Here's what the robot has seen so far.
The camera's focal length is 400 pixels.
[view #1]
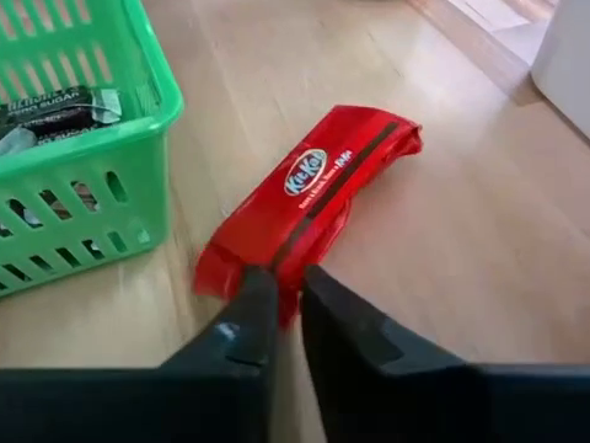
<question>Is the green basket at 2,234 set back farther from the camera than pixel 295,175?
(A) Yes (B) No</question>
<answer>B</answer>
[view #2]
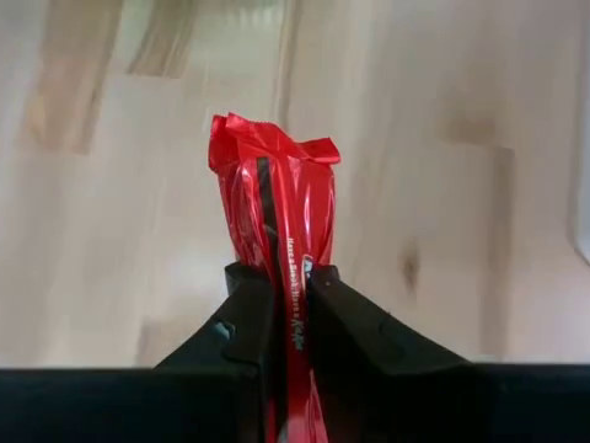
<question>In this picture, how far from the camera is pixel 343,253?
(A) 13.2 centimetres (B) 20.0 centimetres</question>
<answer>B</answer>
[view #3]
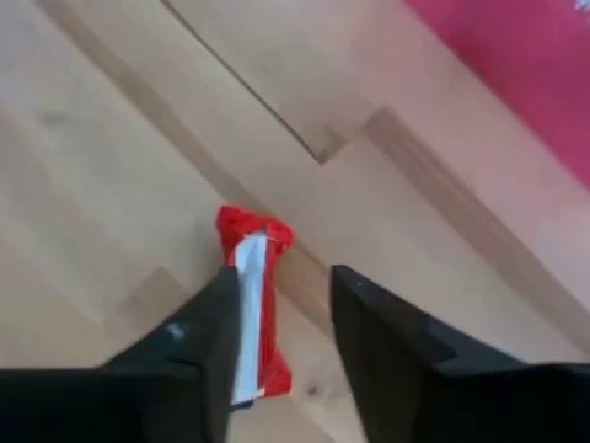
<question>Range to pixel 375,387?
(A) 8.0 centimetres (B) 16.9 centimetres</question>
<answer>A</answer>
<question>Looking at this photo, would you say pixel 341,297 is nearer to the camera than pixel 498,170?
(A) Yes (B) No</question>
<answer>A</answer>
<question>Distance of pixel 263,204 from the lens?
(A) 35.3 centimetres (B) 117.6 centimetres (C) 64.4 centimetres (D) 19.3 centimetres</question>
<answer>D</answer>
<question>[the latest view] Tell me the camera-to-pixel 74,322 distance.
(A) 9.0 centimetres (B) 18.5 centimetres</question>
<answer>B</answer>
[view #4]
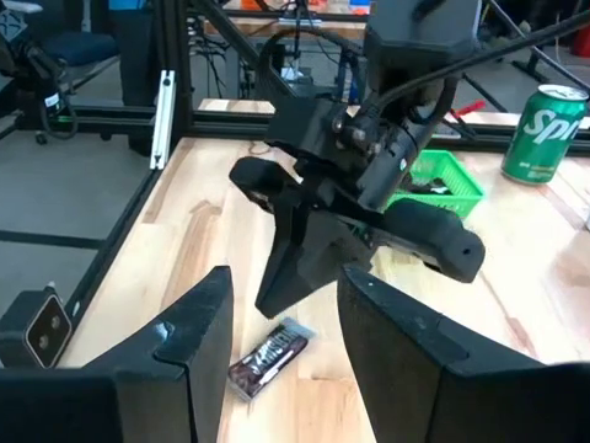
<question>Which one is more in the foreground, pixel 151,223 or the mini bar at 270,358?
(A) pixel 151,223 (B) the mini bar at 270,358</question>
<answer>B</answer>
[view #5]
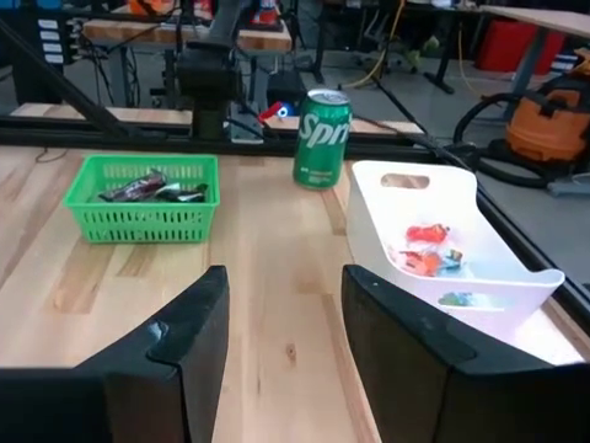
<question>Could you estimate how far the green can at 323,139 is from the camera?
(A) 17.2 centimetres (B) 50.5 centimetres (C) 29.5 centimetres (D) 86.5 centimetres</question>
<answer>B</answer>
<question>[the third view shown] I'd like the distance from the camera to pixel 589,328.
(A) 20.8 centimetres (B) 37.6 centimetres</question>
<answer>A</answer>
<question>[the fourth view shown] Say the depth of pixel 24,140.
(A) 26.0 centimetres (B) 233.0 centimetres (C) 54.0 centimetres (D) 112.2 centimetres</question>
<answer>B</answer>
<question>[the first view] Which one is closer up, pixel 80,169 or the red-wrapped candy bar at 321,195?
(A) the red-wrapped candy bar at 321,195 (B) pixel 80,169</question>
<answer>B</answer>
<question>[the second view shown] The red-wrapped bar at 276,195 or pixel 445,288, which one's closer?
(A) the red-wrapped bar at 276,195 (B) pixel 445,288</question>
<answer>A</answer>
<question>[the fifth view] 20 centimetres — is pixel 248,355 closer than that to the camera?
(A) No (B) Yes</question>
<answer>A</answer>
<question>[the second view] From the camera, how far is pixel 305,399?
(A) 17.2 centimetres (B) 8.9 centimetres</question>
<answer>B</answer>
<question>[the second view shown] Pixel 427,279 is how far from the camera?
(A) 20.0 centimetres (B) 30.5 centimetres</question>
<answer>A</answer>
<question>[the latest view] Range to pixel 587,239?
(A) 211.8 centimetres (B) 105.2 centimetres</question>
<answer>A</answer>
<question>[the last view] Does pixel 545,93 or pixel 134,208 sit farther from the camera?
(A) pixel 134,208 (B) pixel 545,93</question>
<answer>B</answer>
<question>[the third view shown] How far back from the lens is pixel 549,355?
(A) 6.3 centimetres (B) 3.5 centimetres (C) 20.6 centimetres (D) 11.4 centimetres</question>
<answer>C</answer>
